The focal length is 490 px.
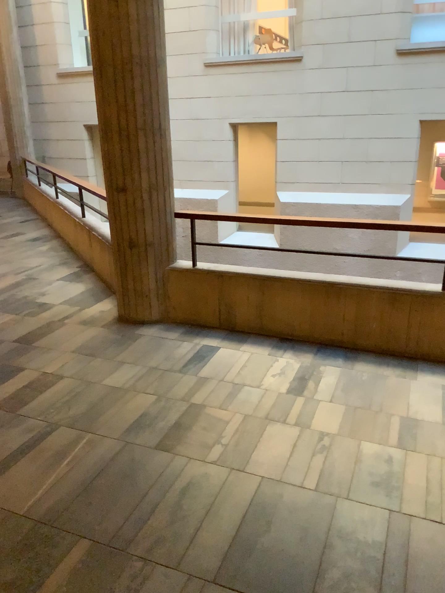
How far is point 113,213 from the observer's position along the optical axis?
3.81 metres

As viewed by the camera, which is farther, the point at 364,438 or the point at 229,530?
the point at 364,438

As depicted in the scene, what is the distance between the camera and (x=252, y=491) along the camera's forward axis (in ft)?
7.31

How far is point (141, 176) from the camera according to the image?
372 cm

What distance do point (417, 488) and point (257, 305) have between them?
1.87 meters

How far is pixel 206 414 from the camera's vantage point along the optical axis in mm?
2826

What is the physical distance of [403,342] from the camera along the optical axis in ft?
11.3

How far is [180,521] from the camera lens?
207 centimetres

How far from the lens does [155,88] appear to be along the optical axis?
3.54 meters

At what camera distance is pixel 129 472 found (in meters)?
2.36

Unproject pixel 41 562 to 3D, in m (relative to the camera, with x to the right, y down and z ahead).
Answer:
(-0.69, 1.05, 1.89)

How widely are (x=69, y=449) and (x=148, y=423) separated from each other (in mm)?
435

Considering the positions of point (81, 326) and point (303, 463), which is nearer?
point (303, 463)

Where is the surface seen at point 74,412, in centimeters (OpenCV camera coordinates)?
(-86, 71, 286)

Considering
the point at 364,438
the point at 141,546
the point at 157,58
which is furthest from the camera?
the point at 157,58

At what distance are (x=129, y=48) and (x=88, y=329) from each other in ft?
7.00

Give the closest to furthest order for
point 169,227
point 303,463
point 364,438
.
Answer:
point 303,463, point 364,438, point 169,227

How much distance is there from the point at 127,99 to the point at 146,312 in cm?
166

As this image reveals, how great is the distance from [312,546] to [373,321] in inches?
74.4

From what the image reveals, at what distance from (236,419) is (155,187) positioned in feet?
6.30

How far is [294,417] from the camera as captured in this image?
2.79 metres

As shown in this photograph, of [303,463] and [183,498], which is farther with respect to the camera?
[303,463]

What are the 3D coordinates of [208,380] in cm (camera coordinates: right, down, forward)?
(-8, 59, 320)
